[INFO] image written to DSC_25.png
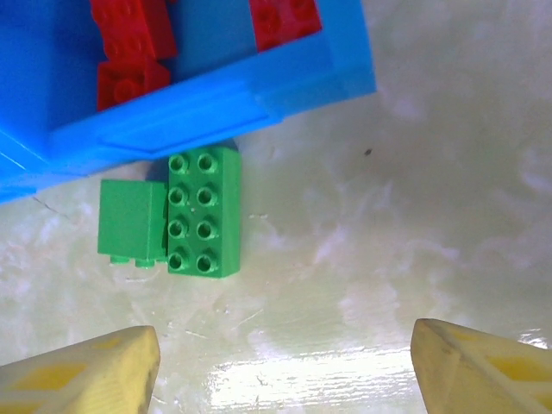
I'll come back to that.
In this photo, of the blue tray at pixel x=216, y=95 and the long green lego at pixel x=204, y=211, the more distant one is the long green lego.
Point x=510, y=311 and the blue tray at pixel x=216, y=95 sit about 0.150m from each other.
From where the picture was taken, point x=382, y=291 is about 0.157m away.
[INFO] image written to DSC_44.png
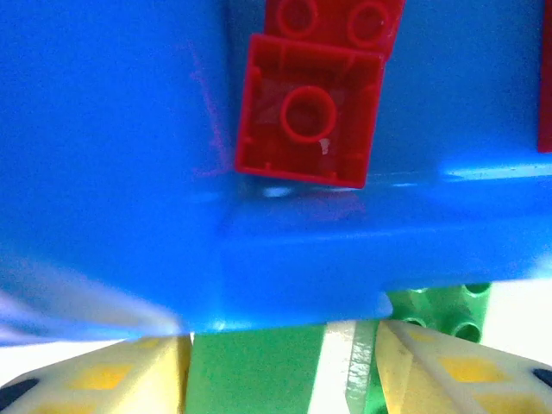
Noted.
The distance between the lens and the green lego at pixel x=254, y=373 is 0.076m.
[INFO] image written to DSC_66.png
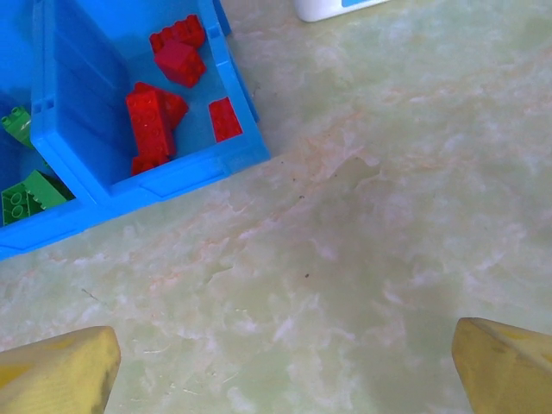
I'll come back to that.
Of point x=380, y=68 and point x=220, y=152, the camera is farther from point x=380, y=68.
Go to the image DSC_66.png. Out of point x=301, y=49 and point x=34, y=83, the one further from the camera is point x=301, y=49.
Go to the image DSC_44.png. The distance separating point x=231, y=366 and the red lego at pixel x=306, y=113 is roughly 0.063m.
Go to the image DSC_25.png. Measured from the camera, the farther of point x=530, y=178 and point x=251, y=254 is point x=251, y=254.
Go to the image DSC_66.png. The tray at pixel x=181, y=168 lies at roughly 0.283m from the camera.
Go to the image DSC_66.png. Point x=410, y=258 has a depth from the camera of 0.271m.
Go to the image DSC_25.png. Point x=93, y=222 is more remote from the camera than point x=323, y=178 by 0.046m.
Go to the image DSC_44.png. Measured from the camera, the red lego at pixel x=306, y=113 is 0.084m away.
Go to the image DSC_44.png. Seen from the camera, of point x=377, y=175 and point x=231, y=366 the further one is point x=377, y=175.
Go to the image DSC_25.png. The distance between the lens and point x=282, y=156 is 0.172m.
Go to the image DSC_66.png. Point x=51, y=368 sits 0.069m from the camera.
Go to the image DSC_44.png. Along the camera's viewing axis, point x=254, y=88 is 0.080m out.
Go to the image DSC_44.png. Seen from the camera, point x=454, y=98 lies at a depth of 0.103m.
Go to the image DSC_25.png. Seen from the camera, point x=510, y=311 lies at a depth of 0.140m.
